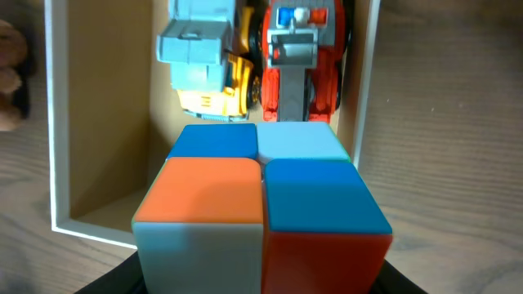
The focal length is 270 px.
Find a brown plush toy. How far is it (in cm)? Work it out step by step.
Location: (13, 44)
Opposite edges: (13, 28), (13, 128)
Span in the image = 128 - 28 = 100 px
Actual span ≈ 10.1 cm
Depth = focal length × actual span / span in the image = 270 × 10.1 / 100 = 27.3 cm
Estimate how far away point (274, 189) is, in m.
0.06
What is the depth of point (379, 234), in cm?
5.4
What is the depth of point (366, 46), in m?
0.13
